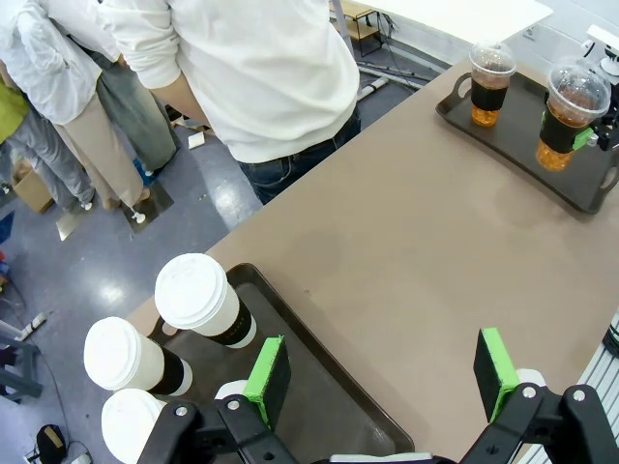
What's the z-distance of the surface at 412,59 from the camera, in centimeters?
231.7 cm.
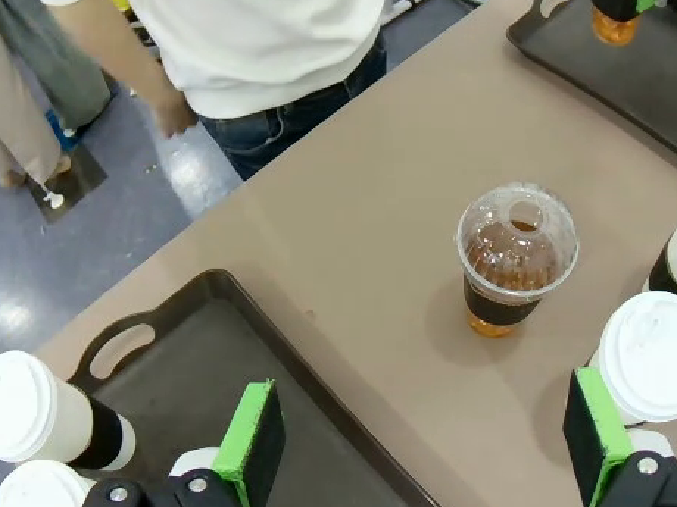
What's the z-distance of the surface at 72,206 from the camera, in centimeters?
183.5 cm.
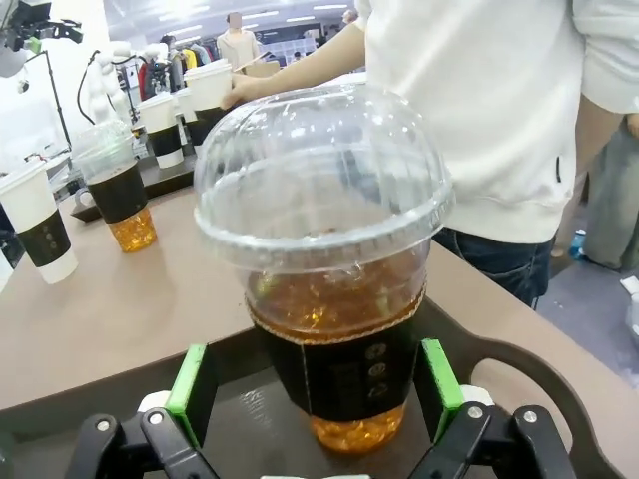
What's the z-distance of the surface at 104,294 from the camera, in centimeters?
36.9 cm.
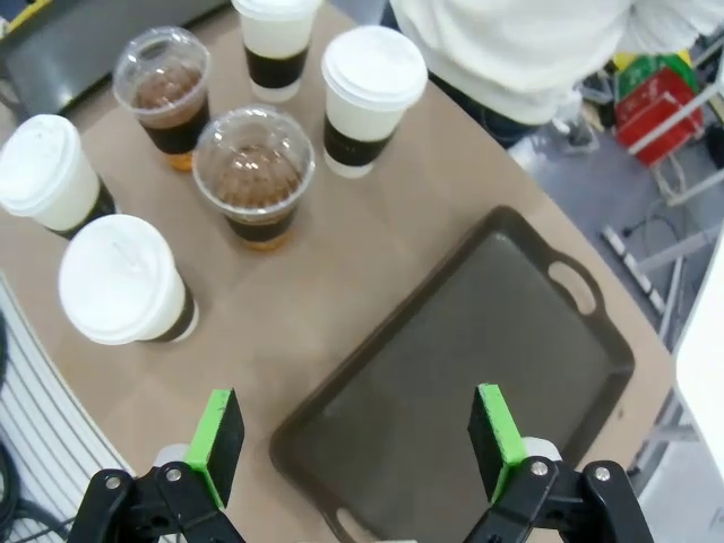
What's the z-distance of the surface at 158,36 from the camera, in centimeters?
26.8 cm.
